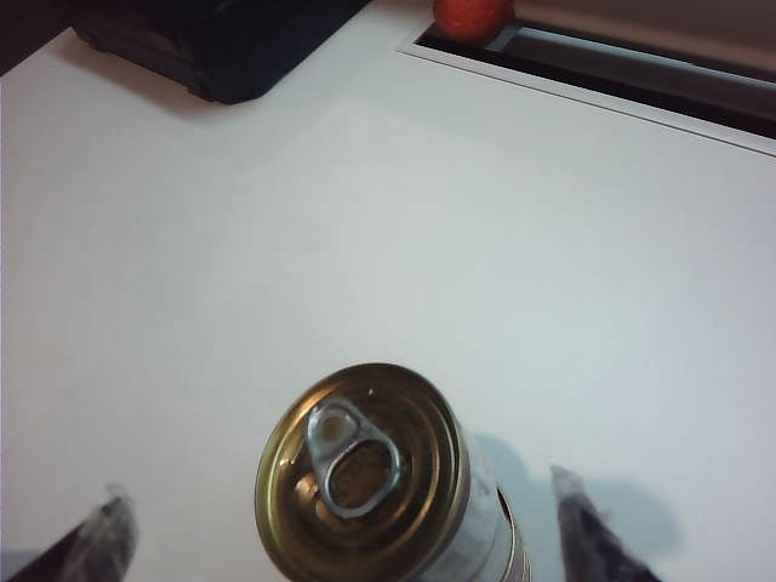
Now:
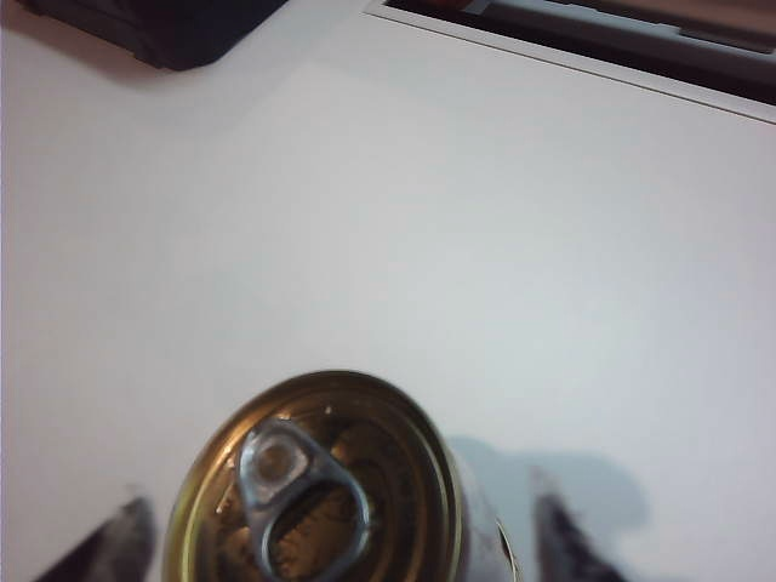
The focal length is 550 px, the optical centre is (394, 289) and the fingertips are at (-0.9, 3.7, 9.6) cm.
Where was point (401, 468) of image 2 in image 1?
[423, 431]
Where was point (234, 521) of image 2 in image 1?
[303, 469]
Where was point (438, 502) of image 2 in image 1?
[448, 453]
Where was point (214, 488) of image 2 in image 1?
[288, 446]
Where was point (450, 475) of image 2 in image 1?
[456, 434]
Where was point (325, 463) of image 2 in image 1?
[368, 428]
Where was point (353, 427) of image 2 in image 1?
[389, 404]
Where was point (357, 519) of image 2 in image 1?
[391, 465]
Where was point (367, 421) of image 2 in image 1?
[399, 400]
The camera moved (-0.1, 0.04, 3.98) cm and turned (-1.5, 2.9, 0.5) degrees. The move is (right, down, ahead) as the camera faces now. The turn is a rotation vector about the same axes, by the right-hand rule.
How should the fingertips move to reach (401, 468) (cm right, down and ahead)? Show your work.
Same point in image 1: (423, 431)
Lens distortion: small
With the camera's turn undone = (423, 431) rotated by (1.5, -2.9, -0.5) degrees = (396, 415)
Parallax in y = 415 - 468 = -53 px
Pixels from centre = 415 - 289 = 126 px
Depth = (focal length * move down - pixels from centre * move ahead) / parallax = (550 * 0.04 - 126 * 3.98) / (-53) = (22 - 501.48) / (-53) = -479.48 / (-53) = 9.0 cm
Right of the camera = (x - centre x) * depth / focal length = (401 - 394) * 9.0 / 550 = 0.1 cm
Down from the camera = (y - centre y) * depth / focal length = (468 - 289) * 9.0 / 550 = 2.9 cm
From the fingertips = (right, down, depth) - fingertips = (0.1, 2.9, 9.0) - (-0.9, 3.7, 9.6) = (1.0, -0.8, -0.6) cm
Is that point where the fingertips would close? yes
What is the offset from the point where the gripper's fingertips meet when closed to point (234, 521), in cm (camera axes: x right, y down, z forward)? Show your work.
Same point in image 1: (303, 469)
Lens distortion: small
With the camera's turn undone = (303, 469) rotated by (1.5, -2.9, -0.5) degrees = (277, 456)
Parallax in y = 456 - 521 = -65 px
Pixels from centre = 456 - 289 = 167 px
Depth = (focal length * move down - pixels from centre * move ahead) / parallax = (550 * 0.04 - 167 * 3.98) / (-65) = (22 - 664.66) / (-65) = -642.66 / (-65) = 9.9 cm
Right of the camera = (x - centre x) * depth / focal length = (234 - 394) * 9.9 / 550 = -2.9 cm
Down from the camera = (y - centre y) * depth / focal length = (521 - 289) * 9.9 / 550 = 4.2 cm
From the fingertips = (right, down, depth) - fingertips = (-2.9, 4.2, 9.9) - (-0.9, 3.7, 9.6) = (-2.0, 0.5, 0.3) cm
Is that point where the fingertips would close? yes
